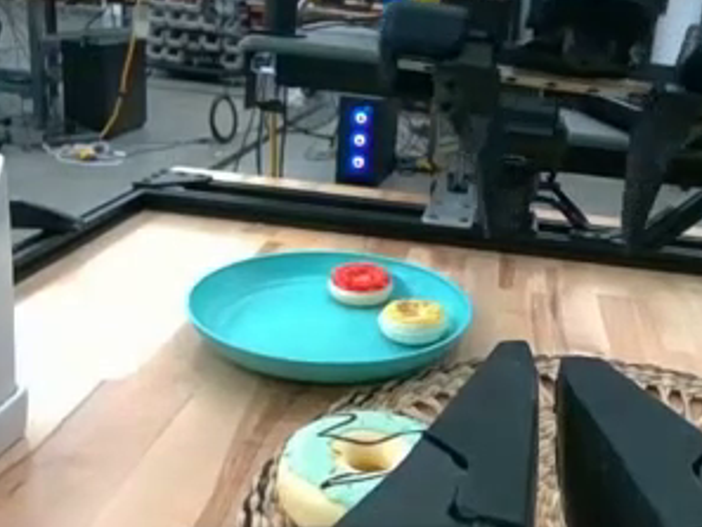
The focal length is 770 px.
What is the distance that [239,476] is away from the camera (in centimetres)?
33.0

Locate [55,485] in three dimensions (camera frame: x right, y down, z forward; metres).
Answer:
(-0.114, 0.088, 0.329)

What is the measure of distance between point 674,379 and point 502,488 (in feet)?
1.248

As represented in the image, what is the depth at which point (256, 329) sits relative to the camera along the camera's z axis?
459mm

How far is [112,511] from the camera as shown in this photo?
30.6cm

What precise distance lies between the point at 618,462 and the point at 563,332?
15.79 inches

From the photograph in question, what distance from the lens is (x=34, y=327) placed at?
17.30 inches

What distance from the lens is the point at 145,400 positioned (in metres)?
0.381

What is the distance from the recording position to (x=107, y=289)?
480 mm

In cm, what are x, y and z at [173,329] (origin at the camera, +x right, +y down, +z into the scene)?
(-9.4, 3.6, 44.1)

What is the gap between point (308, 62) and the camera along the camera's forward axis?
664 millimetres

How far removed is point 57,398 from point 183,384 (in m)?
0.054

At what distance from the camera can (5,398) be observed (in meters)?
0.358

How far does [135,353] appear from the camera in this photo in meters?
0.418

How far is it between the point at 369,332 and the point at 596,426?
0.384 meters

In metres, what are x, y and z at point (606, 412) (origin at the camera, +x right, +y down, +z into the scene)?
(0.027, 0.016, 0.079)

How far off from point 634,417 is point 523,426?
0.012m
